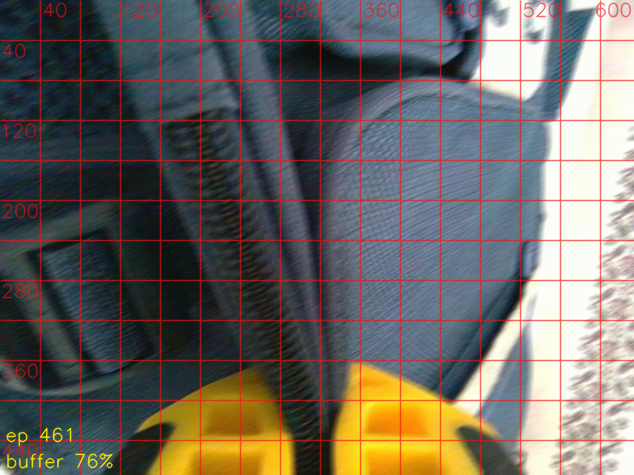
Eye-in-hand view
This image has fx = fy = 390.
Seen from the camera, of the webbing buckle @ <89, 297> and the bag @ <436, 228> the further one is the bag.
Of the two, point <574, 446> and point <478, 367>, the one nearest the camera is point <478, 367>.
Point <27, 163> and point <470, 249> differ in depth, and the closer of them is point <27, 163>.
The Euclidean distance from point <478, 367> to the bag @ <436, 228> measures 103 millimetres.
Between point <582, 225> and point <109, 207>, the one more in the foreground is point <109, 207>.
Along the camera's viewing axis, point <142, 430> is 62 millimetres out.
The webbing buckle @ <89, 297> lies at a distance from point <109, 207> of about 18 millimetres.
